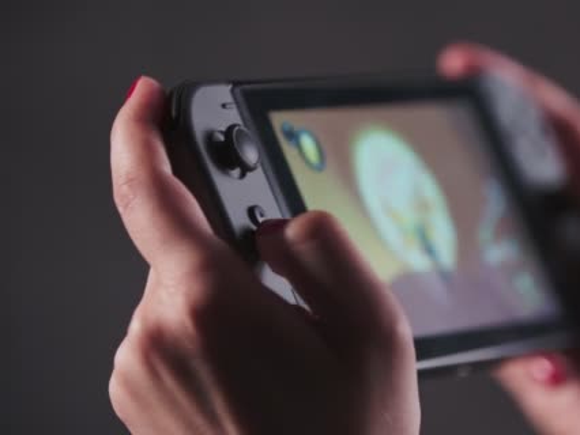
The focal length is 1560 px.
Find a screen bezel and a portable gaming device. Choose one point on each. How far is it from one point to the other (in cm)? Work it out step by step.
Screen bezel: at (405, 93), depth ≈ 70.0 cm
Portable gaming device: at (399, 197), depth ≈ 66.7 cm
Gap across the image ≈ 4.8 cm
Depth gap = 70.0 - 66.7 = 3.3 cm
Straight-line distance = √(gap across the image² + depth gap²) = √(4.8² + 3.3²) = 5.8 cm
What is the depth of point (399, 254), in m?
0.647
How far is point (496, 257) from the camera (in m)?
0.716
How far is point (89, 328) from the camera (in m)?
0.789
